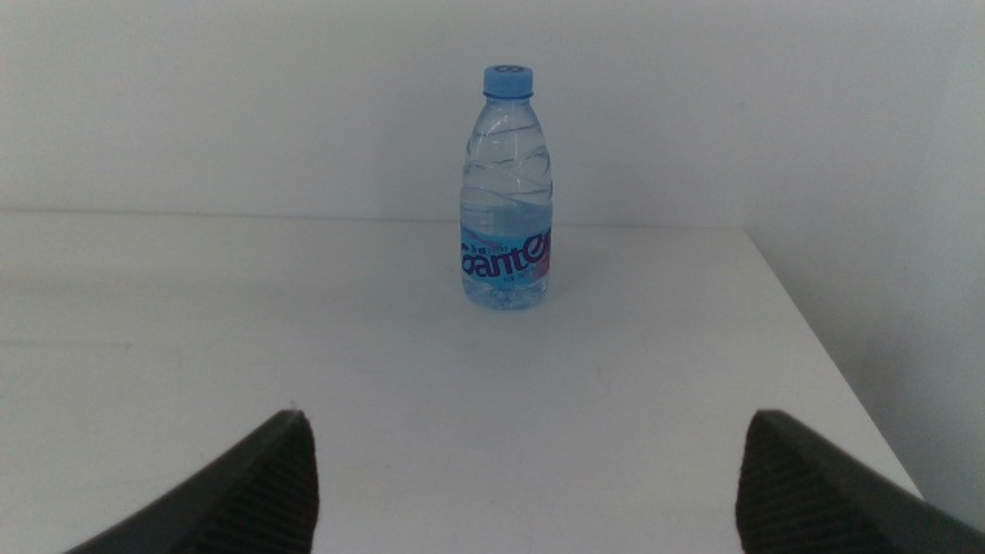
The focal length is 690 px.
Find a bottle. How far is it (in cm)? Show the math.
Location: (508, 186)
Opposite edges: (506, 65), (506, 308)
Apparent size = 308 - 65 = 243 px
Actual size ~ 16.9 cm
Depth = focal length * actual size / apparent size = 690 * 16.9 / 243 = 48.0 cm
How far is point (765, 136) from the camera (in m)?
0.604
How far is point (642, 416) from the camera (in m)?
0.408
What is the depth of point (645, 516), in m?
0.339
